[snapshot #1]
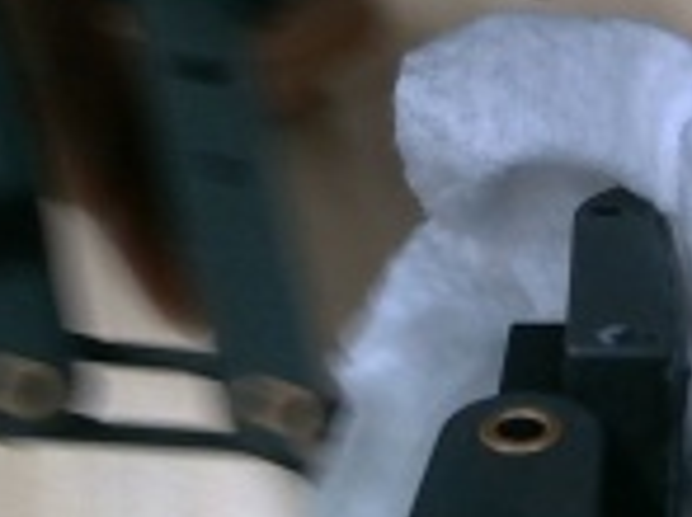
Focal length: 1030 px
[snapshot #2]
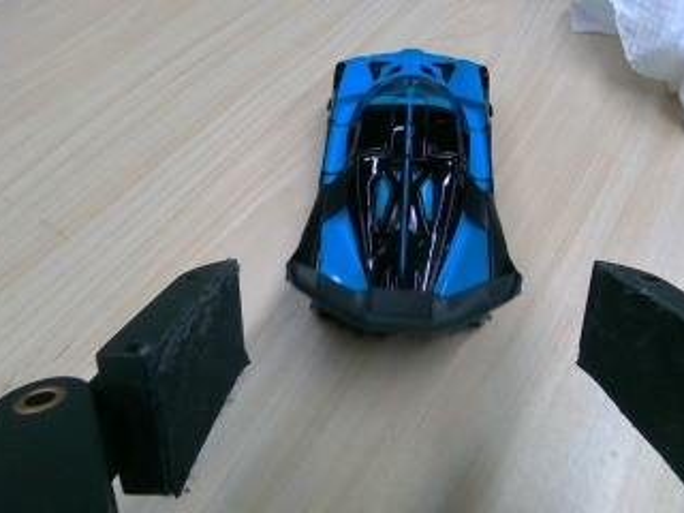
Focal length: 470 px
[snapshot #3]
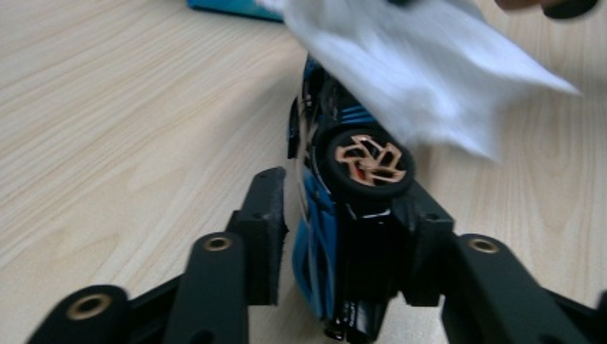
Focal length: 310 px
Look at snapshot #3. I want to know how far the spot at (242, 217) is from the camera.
7.2 cm
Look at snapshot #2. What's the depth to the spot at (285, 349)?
16.1 cm
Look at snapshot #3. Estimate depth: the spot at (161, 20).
24.5 cm
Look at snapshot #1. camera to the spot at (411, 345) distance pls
9.3 cm
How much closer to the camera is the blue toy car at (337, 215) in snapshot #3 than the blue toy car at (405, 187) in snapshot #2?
8.0 cm
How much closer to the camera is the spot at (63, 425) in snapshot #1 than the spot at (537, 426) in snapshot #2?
3.2 cm
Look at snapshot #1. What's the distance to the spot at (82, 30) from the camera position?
11.9 cm
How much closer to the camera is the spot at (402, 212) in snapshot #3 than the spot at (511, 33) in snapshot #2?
17.2 cm
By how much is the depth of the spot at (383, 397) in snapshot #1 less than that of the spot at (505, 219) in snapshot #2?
8.8 cm
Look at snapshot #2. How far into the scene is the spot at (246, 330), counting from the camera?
16.6 cm
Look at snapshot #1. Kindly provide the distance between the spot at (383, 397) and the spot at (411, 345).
0.5 cm
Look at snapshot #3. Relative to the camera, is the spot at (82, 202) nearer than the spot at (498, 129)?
Yes
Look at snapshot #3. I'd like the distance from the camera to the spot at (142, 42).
22.5 cm
